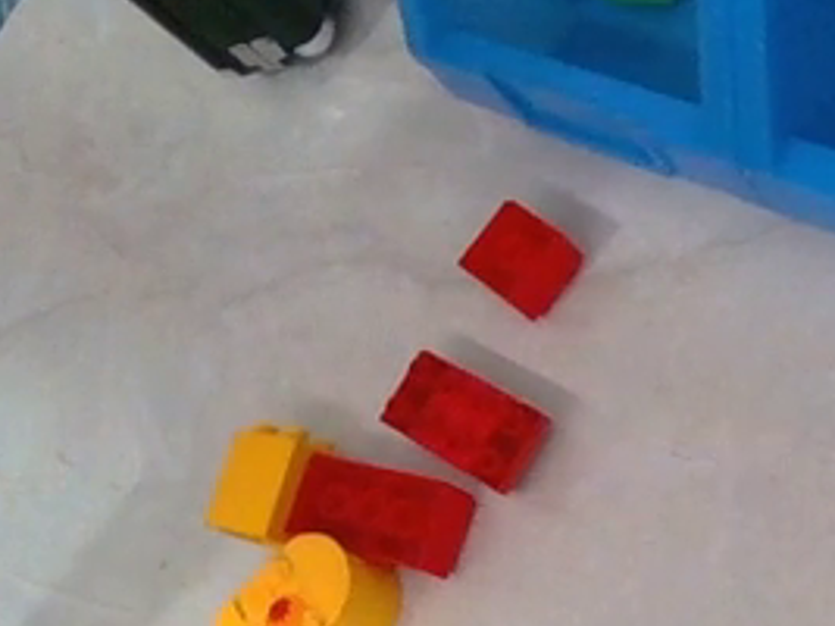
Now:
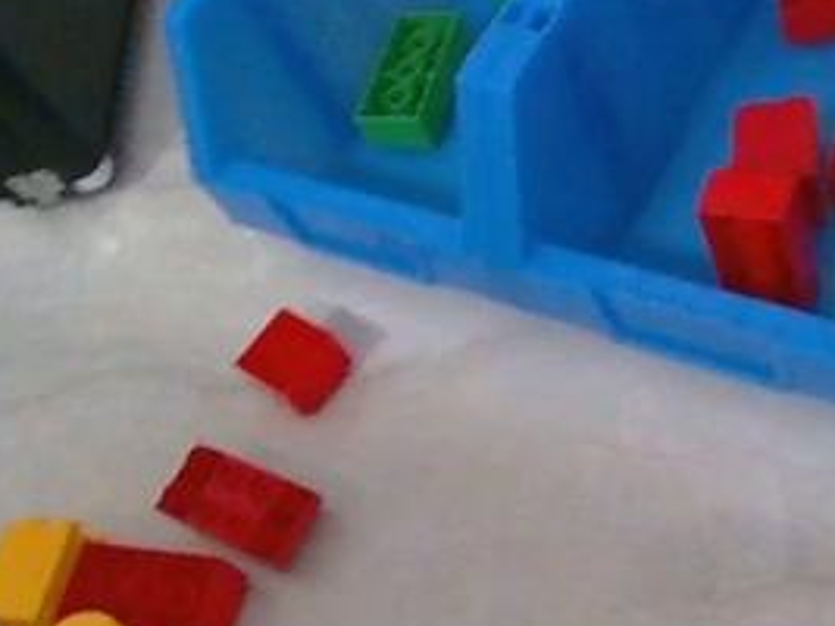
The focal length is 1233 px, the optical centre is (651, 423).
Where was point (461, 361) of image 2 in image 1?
[702, 262]
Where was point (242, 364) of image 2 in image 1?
[466, 263]
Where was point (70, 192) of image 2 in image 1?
[292, 58]
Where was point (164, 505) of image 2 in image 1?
[387, 418]
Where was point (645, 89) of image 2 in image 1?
out of view
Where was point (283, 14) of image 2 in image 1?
out of view
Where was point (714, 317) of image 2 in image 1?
out of view
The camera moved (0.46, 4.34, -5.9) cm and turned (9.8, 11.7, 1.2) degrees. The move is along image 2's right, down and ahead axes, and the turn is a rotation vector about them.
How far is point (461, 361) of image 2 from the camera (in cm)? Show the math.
Same point in image 1: (702, 262)
Lens distortion: small
With the camera's turn undone = (702, 262) rotated by (-9.8, -11.7, -1.2) degrees = (447, 475)
Disparity in y = 475 - 361 = 114 px
Pixels from centre = 475 - 423 = 52 px
Depth = (focal length * move down - pixels from centre * move ahead) / disparity = (1233 * 4.34 - 52 * (-5.9)) / 114 = (5351.22 - (-306.8)) / 114 = 5658.02 / 114 = 49.6 cm
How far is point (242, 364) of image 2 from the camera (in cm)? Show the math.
Same point in image 1: (466, 263)
Lens distortion: small
With the camera's turn undone = (466, 263) rotated by (-9.8, -11.7, -1.2) degrees = (197, 479)
Disparity in y = 479 - 364 = 115 px
Pixels from centre = 479 - 423 = 56 px
Depth = (focal length * move down - pixels from centre * move ahead) / disparity = (1233 * 4.34 - 56 * (-5.9)) / 115 = (5351.22 - (-330.4)) / 115 = 5681.62 / 115 = 49.4 cm
